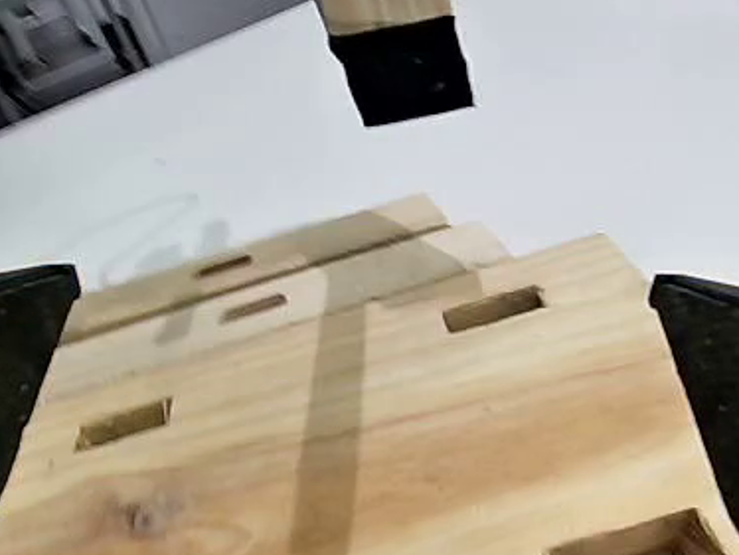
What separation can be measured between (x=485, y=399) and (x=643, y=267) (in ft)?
0.34

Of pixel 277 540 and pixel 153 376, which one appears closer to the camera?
pixel 277 540

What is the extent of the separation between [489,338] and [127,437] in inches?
4.56

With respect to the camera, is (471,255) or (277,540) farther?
(471,255)

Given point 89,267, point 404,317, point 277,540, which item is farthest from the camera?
point 89,267

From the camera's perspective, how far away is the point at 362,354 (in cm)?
19.4

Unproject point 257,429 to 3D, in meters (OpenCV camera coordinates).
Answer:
(-0.033, 0.045, 0.180)

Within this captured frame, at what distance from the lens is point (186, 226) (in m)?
0.36

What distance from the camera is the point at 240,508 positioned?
0.16 m

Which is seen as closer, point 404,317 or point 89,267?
point 404,317

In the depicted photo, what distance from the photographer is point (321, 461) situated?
0.549ft

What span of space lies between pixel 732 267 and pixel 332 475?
6.50 inches

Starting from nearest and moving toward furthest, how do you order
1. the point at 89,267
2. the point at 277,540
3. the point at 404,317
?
1. the point at 277,540
2. the point at 404,317
3. the point at 89,267

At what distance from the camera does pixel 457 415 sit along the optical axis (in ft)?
0.55

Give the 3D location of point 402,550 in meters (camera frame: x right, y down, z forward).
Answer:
(0.008, 0.064, 0.145)

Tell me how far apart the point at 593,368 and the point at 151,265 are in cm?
24.9

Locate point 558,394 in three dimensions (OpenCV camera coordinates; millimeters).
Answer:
(52, 32, 166)

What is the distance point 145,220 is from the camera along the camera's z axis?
38.1 cm

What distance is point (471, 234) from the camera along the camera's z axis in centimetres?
24.3

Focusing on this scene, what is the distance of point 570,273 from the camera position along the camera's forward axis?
0.20 m

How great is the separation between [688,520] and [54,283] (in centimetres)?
13.9

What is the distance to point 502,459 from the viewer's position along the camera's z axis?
15.6 cm

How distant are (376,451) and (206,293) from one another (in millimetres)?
115
